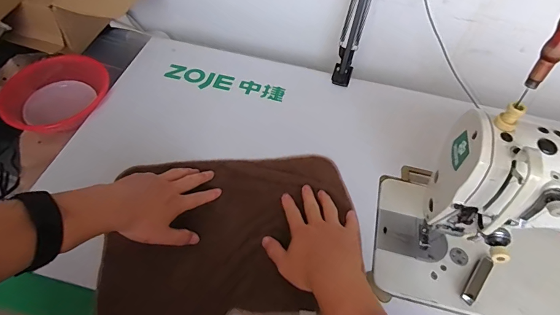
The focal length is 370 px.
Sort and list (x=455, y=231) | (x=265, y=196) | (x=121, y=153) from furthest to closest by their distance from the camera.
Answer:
(x=121, y=153) → (x=265, y=196) → (x=455, y=231)

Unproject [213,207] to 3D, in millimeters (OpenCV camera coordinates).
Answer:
(-91, 68, 515)

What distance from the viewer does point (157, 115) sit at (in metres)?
0.627

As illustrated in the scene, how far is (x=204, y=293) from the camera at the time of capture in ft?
1.513

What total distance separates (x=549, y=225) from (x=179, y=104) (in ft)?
1.795

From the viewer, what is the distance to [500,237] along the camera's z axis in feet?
1.282

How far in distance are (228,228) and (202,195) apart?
58mm

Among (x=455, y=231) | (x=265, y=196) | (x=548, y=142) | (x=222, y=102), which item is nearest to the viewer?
(x=548, y=142)

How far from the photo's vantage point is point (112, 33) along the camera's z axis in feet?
2.614

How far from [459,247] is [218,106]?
1.448 feet

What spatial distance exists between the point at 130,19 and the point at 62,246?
2.017 ft

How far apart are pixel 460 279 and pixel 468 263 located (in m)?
0.027

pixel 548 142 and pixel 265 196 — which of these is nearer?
pixel 548 142

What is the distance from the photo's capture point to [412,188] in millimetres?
562

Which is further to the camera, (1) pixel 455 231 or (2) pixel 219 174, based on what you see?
(2) pixel 219 174

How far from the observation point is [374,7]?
65.1 centimetres

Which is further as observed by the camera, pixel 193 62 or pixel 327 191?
pixel 193 62

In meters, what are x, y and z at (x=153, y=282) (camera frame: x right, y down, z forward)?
(-0.155, 0.151, 0.462)

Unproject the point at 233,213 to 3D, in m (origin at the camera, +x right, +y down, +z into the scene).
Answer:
(-0.065, 0.077, 0.515)

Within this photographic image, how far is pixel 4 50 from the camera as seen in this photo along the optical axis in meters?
0.621

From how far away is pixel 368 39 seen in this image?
0.690m

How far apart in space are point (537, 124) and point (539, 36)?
16.29 inches

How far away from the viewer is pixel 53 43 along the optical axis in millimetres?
671
